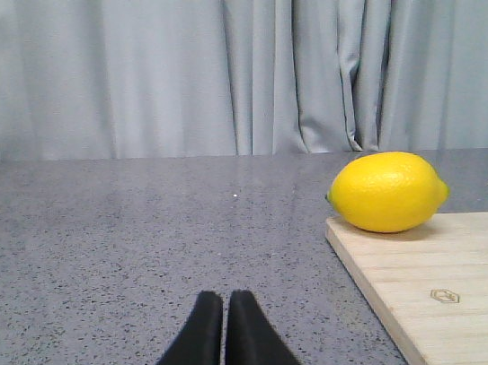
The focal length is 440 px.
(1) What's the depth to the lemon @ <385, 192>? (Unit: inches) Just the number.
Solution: 13.5
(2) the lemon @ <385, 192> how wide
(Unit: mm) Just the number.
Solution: 74
